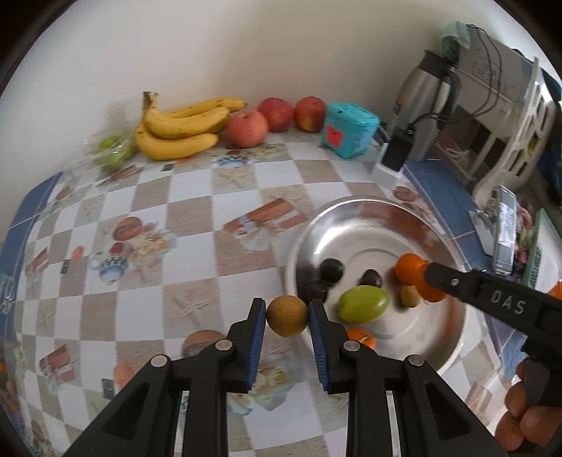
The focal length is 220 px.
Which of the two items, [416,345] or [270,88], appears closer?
[416,345]

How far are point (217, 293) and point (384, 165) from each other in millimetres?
322

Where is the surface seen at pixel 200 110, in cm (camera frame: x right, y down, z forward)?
(-15.9, -25.6, 32.3)

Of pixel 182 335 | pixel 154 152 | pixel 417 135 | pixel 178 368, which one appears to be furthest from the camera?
pixel 417 135

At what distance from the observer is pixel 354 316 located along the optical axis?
188 mm

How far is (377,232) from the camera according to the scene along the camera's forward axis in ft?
0.90

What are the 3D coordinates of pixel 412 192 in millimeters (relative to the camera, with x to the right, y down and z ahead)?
(233, -100, 337)

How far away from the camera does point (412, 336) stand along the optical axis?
0.20 m

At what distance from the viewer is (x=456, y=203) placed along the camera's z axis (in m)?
0.34

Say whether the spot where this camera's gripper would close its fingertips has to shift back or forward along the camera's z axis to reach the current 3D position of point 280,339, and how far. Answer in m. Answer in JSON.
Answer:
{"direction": "forward", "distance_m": 0.066}

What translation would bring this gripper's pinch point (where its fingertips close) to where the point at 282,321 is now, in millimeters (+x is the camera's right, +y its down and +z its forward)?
(-1, 7, -14)

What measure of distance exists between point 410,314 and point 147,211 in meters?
0.38

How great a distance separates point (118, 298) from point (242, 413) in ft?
0.62

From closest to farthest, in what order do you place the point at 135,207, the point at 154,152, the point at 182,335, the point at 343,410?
the point at 343,410 → the point at 182,335 → the point at 135,207 → the point at 154,152

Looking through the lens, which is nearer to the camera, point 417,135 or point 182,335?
point 182,335

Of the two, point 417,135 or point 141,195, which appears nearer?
point 141,195

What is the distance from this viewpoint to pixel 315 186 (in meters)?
0.31

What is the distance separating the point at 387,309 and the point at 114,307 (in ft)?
1.05

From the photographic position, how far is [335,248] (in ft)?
0.84

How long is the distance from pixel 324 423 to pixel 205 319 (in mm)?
158

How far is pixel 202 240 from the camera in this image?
248 millimetres

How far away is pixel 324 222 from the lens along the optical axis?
0.25 metres

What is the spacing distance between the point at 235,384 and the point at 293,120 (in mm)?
488

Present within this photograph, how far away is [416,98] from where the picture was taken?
31.5 centimetres

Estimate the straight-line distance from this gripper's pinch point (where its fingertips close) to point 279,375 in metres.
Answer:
0.10

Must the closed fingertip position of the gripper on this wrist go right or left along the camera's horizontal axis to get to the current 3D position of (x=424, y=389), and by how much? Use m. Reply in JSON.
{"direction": "right", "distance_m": 0.045}

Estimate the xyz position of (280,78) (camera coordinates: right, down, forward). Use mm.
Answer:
(-9, -372, 370)
